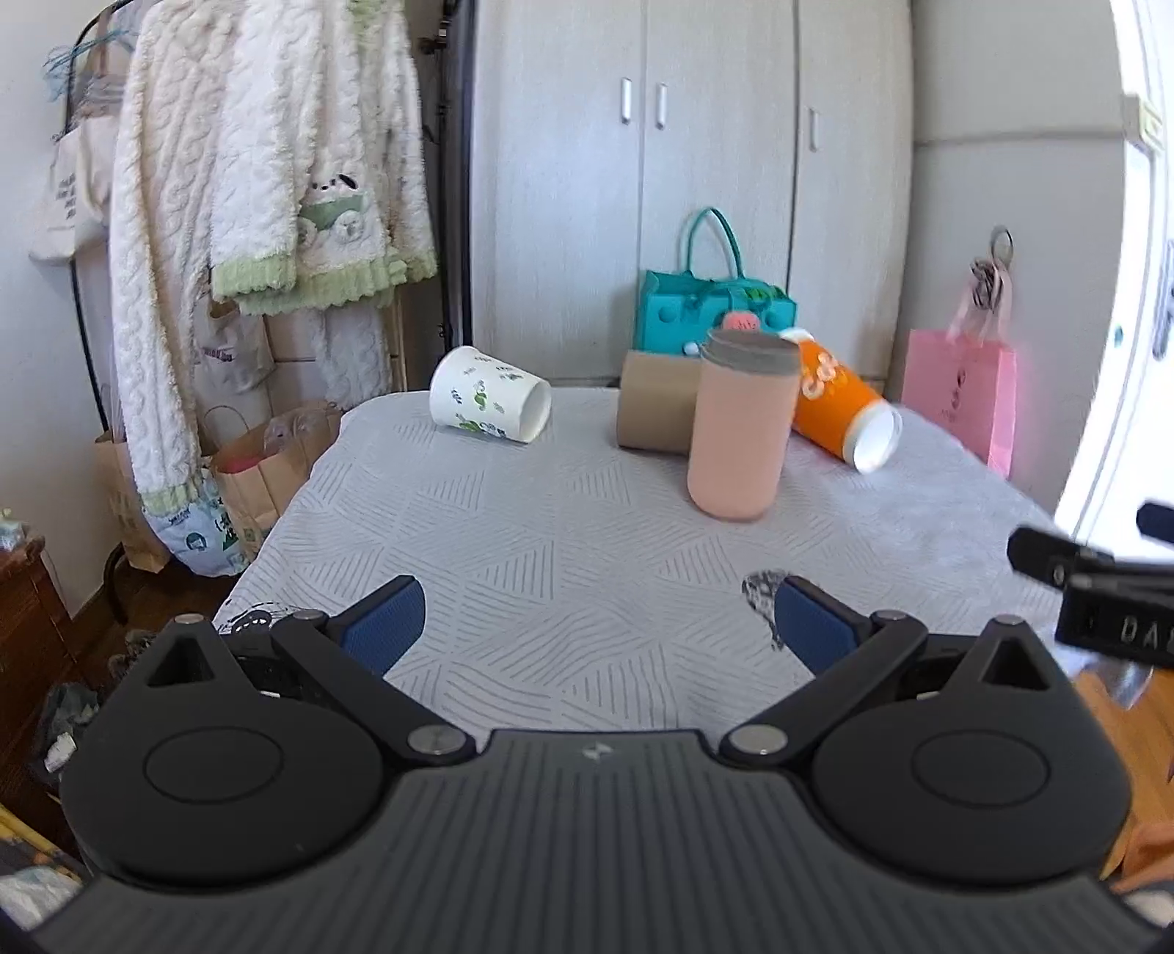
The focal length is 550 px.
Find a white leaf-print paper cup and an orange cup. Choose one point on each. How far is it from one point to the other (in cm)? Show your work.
White leaf-print paper cup: at (478, 392), depth ≈ 41.9 cm
Orange cup: at (841, 415), depth ≈ 41.3 cm
Gap in the image plane ≈ 29.2 cm
Depth gap = 41.9 - 41.3 = 0.6 cm
Distance = √(gap in the image plane² + depth gap²) = √(29.2² + 0.6²) = 29.2 cm
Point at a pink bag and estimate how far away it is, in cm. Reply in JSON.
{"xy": [960, 376], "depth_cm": 93.3}
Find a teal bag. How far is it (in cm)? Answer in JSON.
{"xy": [682, 306], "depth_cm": 93.7}
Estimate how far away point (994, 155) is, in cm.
79.4
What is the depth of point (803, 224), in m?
1.10
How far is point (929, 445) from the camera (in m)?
0.48
